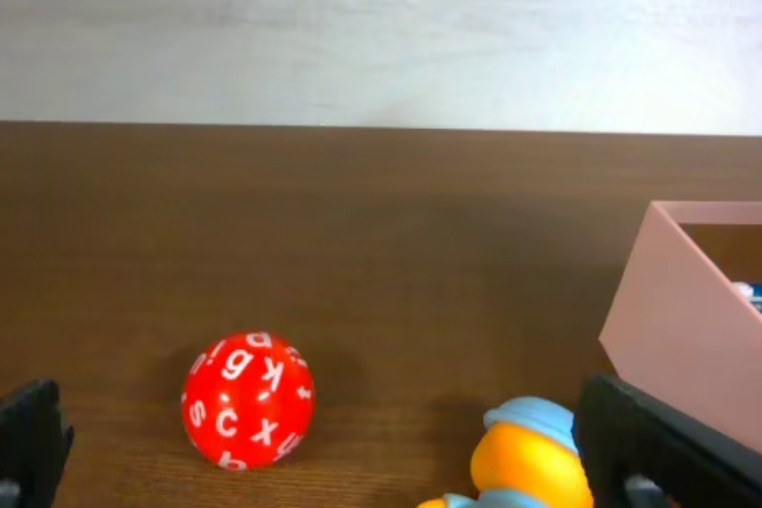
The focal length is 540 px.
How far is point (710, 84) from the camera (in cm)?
56.2
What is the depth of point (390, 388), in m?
0.302
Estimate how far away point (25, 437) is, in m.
0.083
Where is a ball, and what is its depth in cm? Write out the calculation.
Location: (249, 385)
Edge pixels: (237, 335), (258, 465)
Apparent size = √((258 − 237)² + (465 − 335)²) = 132 px
True size ≈ 5.7 cm
Distance from the camera = focal length × true size / apparent size = 540 × 5.7 / 132 = 23.3 cm
